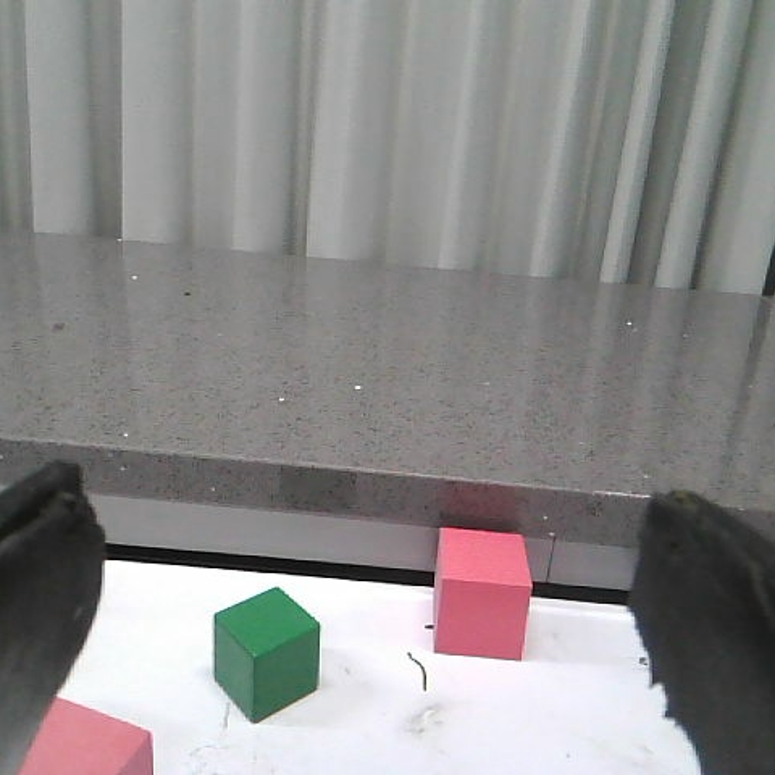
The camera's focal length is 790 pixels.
Which way would a fan aimed from the pink cube located at x=485, y=585 at the green cube located at x=265, y=636 push the air, left or right as seen by the camera?
Answer: Left
If I pad the canvas so the green cube located at x=265, y=636 ends up centred, which side needs no padding, left or right?
Answer: Right
